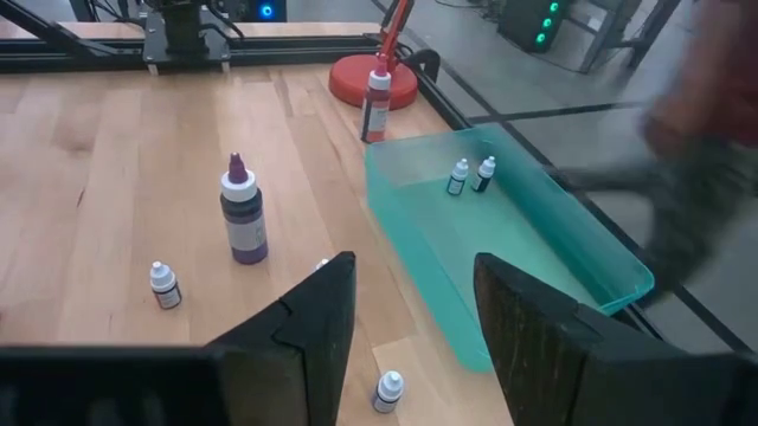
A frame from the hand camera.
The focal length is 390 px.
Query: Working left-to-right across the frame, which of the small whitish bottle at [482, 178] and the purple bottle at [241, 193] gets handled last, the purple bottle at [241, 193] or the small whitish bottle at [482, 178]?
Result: the small whitish bottle
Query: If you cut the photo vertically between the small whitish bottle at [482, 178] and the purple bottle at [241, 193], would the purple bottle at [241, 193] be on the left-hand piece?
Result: yes
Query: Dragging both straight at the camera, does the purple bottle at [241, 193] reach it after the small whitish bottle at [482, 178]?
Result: no
